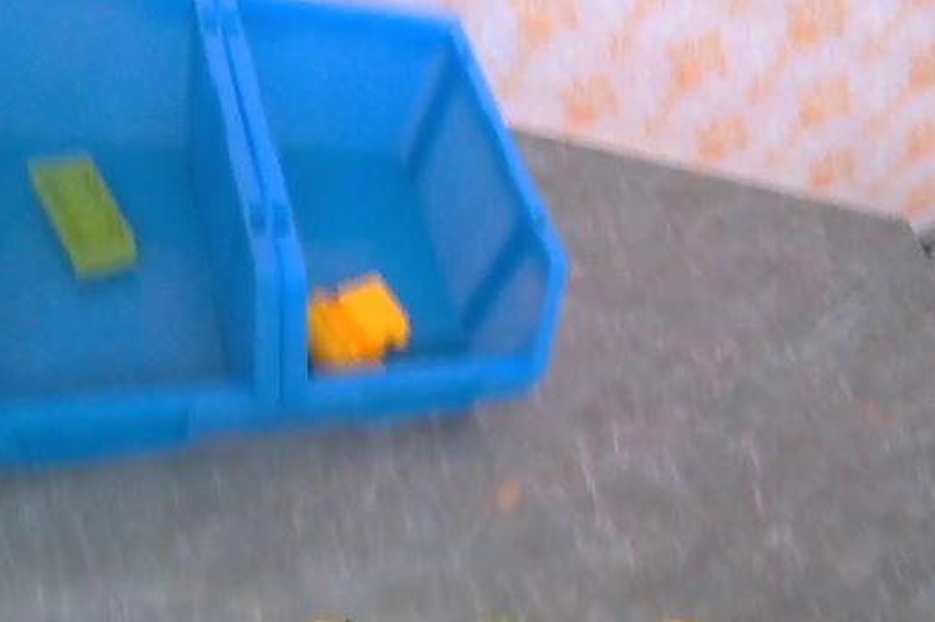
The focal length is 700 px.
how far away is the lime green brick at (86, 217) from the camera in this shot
Somewhere near 38 cm.
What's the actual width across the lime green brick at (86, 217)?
Something like 3 cm.
